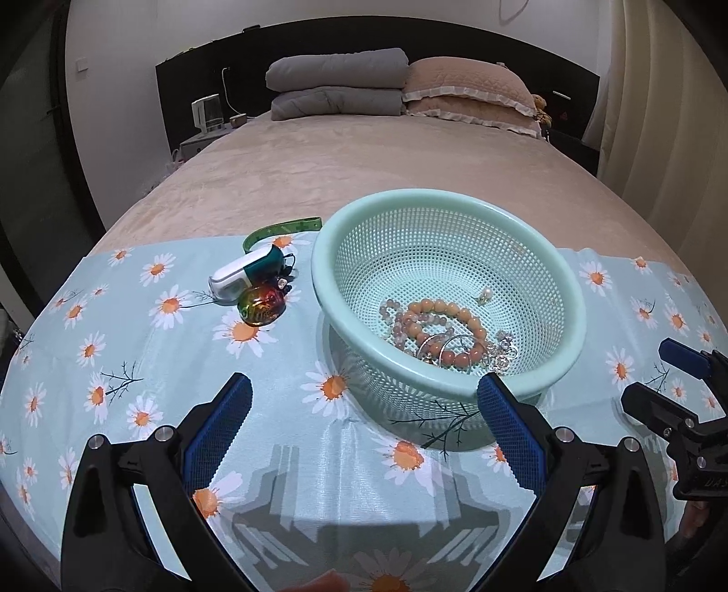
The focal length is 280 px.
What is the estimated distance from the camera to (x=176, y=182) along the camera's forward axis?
1.804 ft

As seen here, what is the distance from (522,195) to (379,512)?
547mm

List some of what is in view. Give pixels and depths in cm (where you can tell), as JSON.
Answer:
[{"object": "mint basket", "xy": [564, 273], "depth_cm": 18.8}, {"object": "white-and-teal case", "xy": [244, 273], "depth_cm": 25.7}, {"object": "daisy cloth", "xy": [137, 355], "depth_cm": 21.0}, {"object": "bead bracelets", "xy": [439, 332]}]

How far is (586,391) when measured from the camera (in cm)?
19.0

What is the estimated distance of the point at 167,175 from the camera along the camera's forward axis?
1.550m

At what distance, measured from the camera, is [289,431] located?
0.177 metres

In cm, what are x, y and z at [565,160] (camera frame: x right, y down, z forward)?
(77.8, -52.4, 77.1)

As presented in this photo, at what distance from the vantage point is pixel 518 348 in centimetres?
21.8

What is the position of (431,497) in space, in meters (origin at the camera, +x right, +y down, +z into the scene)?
(0.044, 0.131, 0.144)

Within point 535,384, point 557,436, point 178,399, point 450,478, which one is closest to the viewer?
point 557,436

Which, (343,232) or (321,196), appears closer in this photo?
(343,232)

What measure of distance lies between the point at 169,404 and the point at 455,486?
0.229m

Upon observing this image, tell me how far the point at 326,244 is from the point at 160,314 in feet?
0.701

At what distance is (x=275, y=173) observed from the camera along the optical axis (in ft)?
1.683

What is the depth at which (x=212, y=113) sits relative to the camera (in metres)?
1.170

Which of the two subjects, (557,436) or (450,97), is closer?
(557,436)

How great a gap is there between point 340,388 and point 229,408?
122mm

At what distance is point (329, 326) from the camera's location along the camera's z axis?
0.244 m
